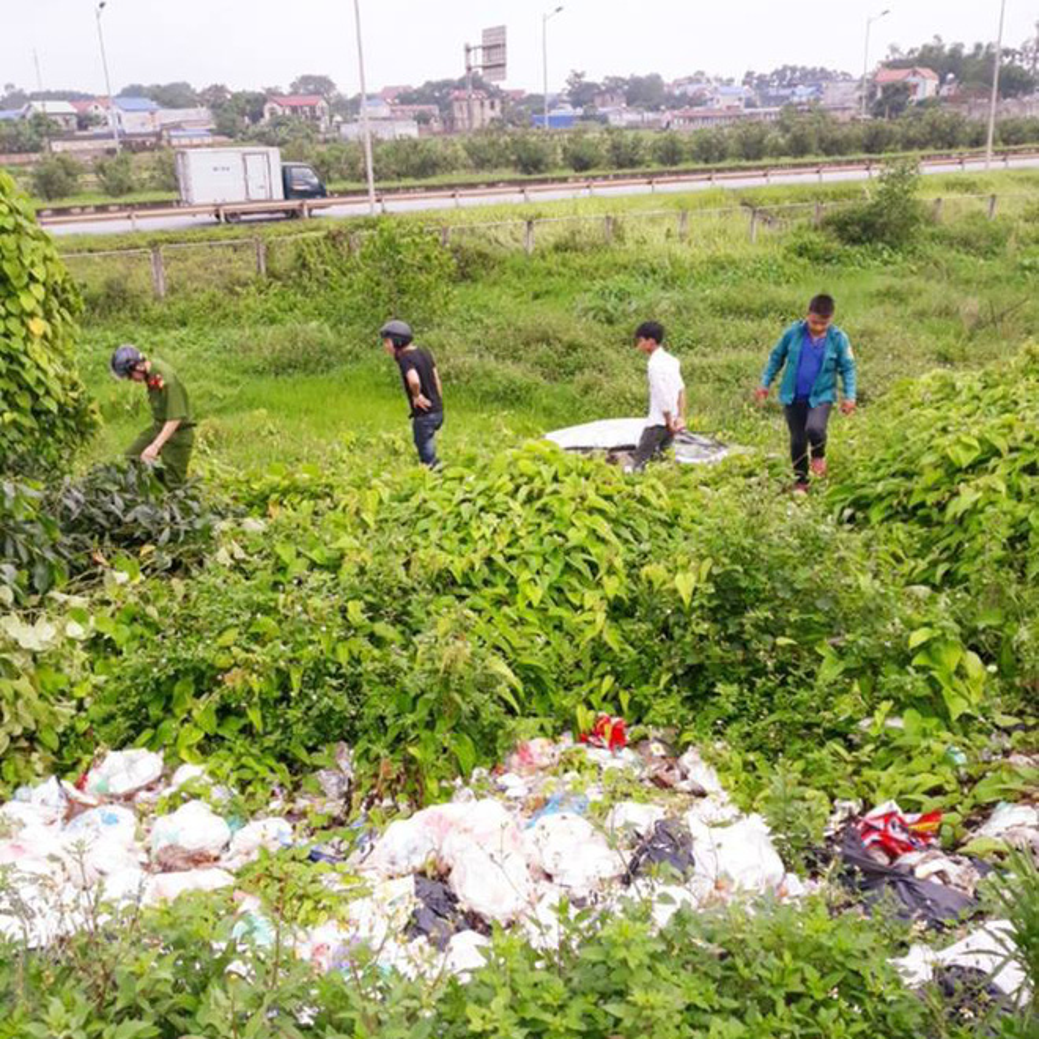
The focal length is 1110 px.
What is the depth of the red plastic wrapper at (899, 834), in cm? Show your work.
Edge pixels: (857, 830), (940, 830)
True span ≈ 30.3 cm
Span in pixels = 940 − 857 = 83 px
Distance = focal length × true span / span in pixels = 1110 × 30.3 / 83 = 405.2 cm
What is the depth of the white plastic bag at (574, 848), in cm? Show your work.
Edge pixels: (541, 816), (602, 886)
True span ≈ 33.3 cm
Span in pixels = √((602 − 541)² + (886 − 816)²) = 93 px
Distance = focal length × true span / span in pixels = 1110 × 33.3 / 93 = 397.5 cm
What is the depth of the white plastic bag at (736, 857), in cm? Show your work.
Edge pixels: (694, 865), (784, 865)
True span ≈ 31.0 cm
Span in pixels = 784 − 694 = 90 px
Distance = focal length × true span / span in pixels = 1110 × 31.0 / 90 = 382.3 cm
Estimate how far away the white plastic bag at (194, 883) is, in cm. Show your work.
Edge pixels: (143, 893), (234, 878)
True span ≈ 32.5 cm
Span in pixels = √((234 − 143)² + (893 − 878)²) = 92 px
Distance = focal length × true span / span in pixels = 1110 × 32.5 / 92 = 392.1 cm
